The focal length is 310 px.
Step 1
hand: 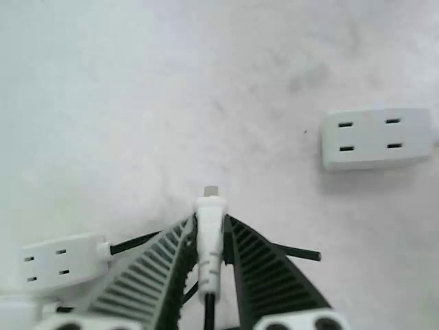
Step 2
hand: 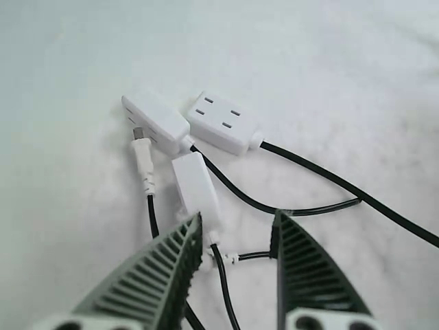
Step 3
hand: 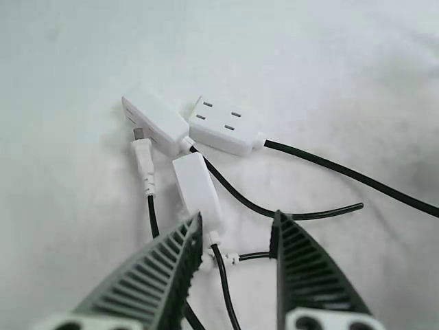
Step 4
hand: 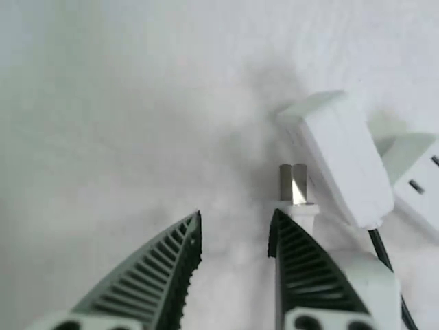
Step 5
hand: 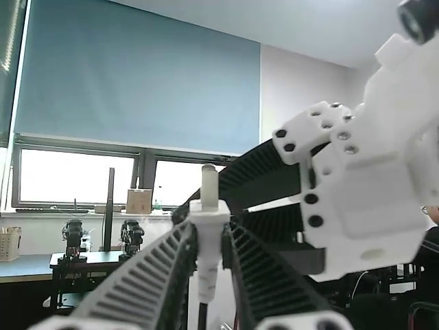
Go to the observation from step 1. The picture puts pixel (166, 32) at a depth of 179 millimeters.
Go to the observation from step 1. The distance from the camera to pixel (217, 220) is 130 millimeters.
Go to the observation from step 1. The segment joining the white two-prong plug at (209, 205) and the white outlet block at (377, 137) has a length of 89 millimeters.
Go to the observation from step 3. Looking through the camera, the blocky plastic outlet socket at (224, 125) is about 191 millimeters away.
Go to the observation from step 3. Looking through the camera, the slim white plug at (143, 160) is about 184 millimeters away.
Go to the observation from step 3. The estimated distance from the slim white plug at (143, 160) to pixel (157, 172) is 16 millimeters.
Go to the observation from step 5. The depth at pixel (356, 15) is 2230 millimeters.
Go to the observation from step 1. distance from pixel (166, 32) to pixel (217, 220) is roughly 113 millimeters
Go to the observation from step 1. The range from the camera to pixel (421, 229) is 151 millimeters.
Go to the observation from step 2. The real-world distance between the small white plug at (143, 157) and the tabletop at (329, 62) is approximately 151 millimeters.
